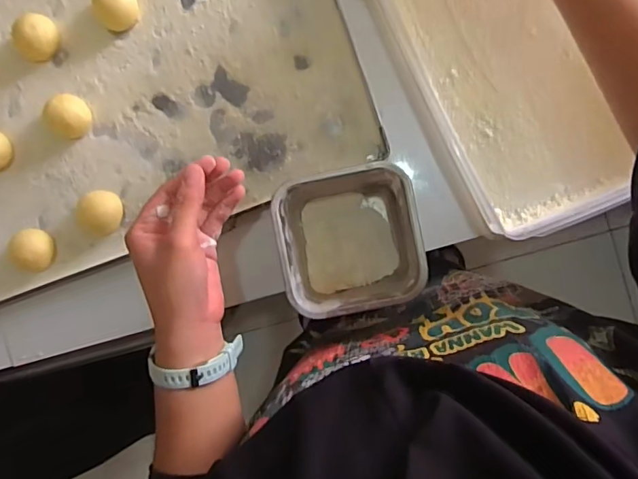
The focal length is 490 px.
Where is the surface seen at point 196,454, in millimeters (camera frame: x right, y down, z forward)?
(-90, 157, 369)

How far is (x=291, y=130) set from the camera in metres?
0.502

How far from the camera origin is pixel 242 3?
50.3 centimetres

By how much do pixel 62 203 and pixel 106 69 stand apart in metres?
0.144

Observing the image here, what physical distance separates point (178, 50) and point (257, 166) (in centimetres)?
14.2

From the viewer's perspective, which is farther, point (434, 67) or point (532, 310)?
point (434, 67)

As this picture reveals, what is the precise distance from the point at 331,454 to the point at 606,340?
0.588ft

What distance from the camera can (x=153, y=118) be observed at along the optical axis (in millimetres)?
518

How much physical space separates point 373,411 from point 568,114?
358 mm

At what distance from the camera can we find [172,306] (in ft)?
1.151

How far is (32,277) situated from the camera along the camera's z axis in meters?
0.530

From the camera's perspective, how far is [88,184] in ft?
1.711

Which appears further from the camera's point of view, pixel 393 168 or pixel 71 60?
pixel 71 60

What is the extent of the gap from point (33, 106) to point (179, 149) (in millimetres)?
159

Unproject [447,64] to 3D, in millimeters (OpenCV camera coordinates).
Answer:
(126, -171, 477)

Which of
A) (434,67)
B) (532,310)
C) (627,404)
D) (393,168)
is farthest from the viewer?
(434,67)

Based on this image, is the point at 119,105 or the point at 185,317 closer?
the point at 185,317

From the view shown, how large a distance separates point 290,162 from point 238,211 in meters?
0.072

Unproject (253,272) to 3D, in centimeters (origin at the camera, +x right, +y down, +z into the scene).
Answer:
(-6.7, 3.4, 50.8)

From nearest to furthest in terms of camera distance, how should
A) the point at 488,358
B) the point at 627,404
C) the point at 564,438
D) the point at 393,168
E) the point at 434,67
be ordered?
the point at 564,438
the point at 627,404
the point at 488,358
the point at 393,168
the point at 434,67

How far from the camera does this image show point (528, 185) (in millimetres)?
469

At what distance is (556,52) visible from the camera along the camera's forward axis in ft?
1.498

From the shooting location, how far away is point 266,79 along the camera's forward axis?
1.651ft
